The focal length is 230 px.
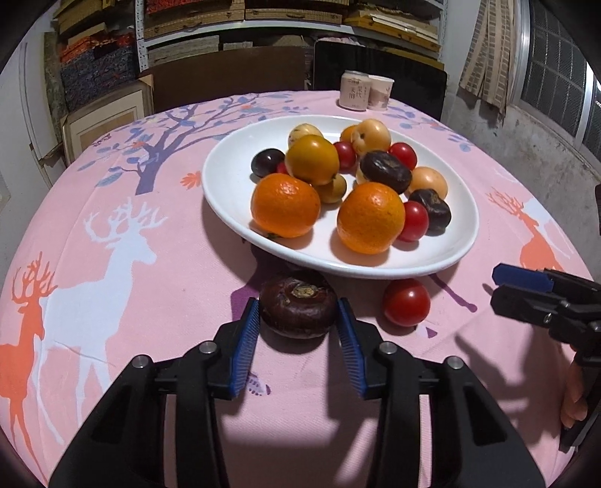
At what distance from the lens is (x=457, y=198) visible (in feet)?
0.613

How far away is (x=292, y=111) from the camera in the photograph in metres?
0.390

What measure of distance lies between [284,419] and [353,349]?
0.056 m

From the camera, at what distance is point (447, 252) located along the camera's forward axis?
13.4cm

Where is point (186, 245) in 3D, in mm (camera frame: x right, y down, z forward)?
(-86, -2, 165)

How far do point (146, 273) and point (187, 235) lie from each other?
4.6 centimetres

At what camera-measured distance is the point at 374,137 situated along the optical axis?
19.0 centimetres

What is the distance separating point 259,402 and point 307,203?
116mm

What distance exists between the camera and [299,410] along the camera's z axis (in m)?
0.097

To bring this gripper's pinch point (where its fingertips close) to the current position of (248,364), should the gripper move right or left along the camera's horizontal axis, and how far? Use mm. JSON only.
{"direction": "left", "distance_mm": 21}

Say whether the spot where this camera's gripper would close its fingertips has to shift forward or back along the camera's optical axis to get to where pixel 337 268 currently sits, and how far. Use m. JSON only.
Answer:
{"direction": "back", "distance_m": 0.020}

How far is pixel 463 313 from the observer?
133 mm

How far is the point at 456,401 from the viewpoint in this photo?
45mm

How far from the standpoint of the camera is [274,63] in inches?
36.87

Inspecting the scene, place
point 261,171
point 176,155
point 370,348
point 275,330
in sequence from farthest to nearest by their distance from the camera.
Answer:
point 176,155, point 261,171, point 275,330, point 370,348

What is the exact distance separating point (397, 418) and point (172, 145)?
1.229 feet

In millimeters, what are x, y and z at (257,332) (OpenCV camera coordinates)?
(-22, 47, 120)

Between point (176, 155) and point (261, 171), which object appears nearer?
point (261, 171)

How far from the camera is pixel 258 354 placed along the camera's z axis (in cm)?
11.7

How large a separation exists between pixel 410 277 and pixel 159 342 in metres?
0.150

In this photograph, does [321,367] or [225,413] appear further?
[321,367]

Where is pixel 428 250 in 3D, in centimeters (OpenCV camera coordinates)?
(10.1, 0.3, 15.8)

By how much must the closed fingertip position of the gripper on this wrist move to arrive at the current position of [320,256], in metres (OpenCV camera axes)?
(0.015, -0.029, 0.017)

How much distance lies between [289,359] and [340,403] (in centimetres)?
3.8

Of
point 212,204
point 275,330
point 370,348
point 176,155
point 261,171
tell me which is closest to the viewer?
point 370,348

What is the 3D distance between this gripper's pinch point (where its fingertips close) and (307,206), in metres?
0.060

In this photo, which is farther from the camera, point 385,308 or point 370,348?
point 385,308
